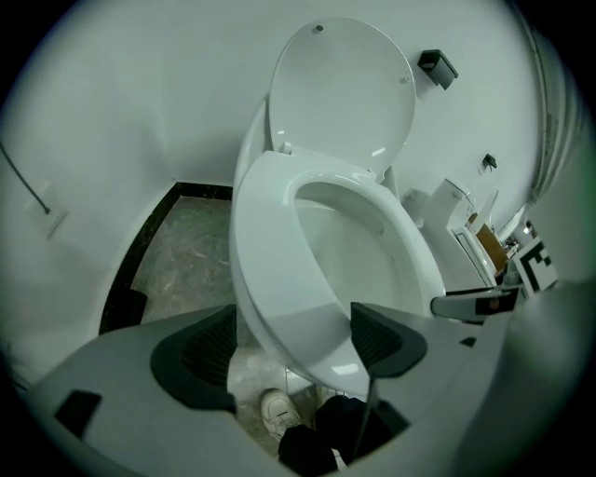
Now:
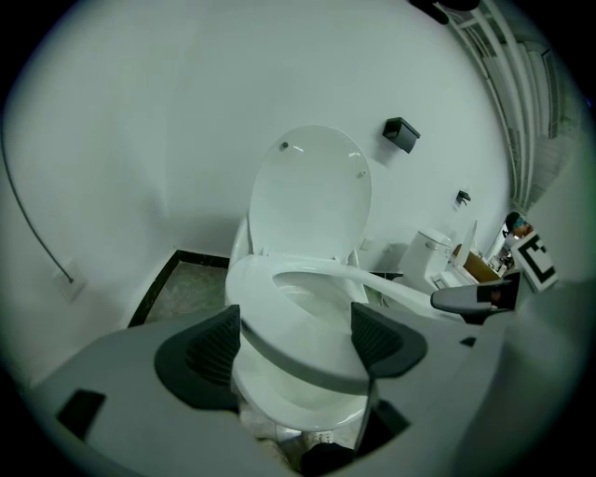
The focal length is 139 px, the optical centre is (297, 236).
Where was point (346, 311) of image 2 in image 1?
[380, 235]
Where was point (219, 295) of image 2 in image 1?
[224, 227]
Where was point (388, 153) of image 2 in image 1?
[423, 85]
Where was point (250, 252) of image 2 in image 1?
[268, 147]
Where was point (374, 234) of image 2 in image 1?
[398, 173]
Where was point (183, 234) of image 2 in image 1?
[183, 164]
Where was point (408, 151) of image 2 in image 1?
[444, 87]
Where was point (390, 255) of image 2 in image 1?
[411, 202]
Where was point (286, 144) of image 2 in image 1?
[320, 28]
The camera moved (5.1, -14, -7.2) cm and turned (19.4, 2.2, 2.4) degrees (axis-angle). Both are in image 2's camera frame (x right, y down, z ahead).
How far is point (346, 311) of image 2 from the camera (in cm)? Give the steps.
Match in image 1: (380, 235)
Lens distortion: too large to triangulate
Estimated depth ~ 40.8 cm
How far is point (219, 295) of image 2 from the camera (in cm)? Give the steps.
Match in image 1: (224, 227)
Lens distortion: too large to triangulate
Estimated depth ~ 68.0 cm
